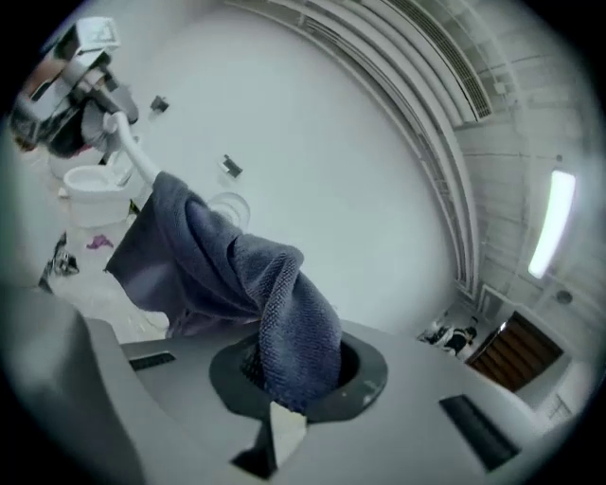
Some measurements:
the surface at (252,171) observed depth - 1.07 meters.
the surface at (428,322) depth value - 2.31 meters.
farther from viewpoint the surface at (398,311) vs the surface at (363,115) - The surface at (398,311).
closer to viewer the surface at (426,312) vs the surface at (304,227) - The surface at (304,227).
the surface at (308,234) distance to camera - 1.30 meters.
